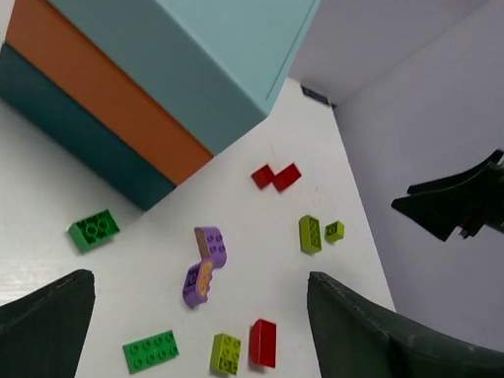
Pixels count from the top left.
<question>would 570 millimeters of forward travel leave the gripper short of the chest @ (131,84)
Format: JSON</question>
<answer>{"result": false}</answer>
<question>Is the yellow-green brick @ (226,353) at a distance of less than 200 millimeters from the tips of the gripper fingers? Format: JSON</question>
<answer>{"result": false}</answer>
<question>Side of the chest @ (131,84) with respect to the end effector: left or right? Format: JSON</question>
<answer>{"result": "left"}</answer>
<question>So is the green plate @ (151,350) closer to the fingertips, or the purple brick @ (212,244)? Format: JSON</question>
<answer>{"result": "green plate"}</answer>
